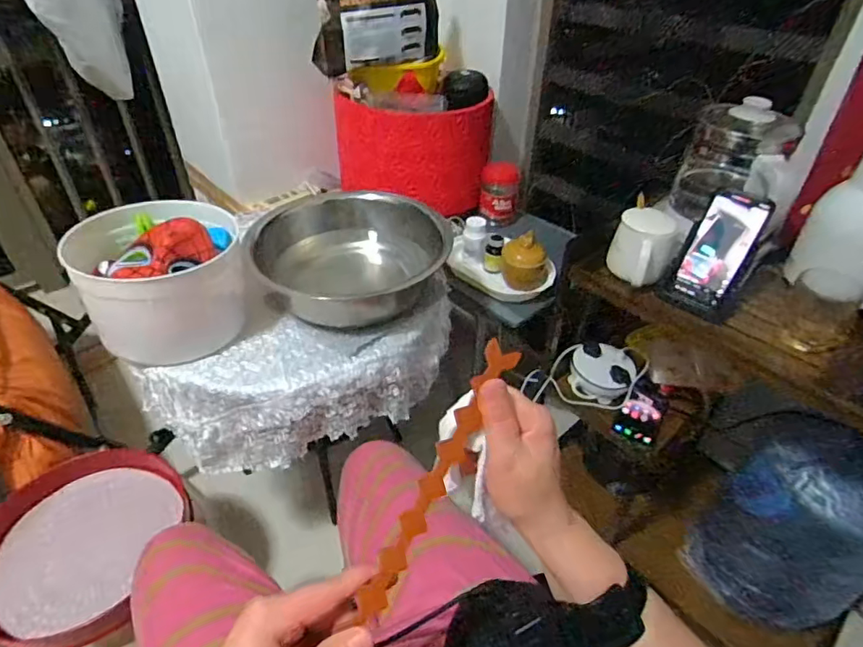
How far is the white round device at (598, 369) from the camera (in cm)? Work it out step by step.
Endpoints: (569, 375), (637, 375)
Real size ~ 14.2 cm
Size in the image = 637 - 569 = 68 px
Focal length ~ 520 px
Distance = focal length * real size / size in the image = 520 * 14.2 / 68 = 108.6 cm
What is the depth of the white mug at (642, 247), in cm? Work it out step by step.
Endpoints: (661, 210), (631, 285)
Real size ~ 12.9 cm
Size in the image = sqrt((661 - 631)**2 + (285 - 210)**2) = 81 px
Distance = focal length * real size / size in the image = 520 * 12.9 / 81 = 82.8 cm
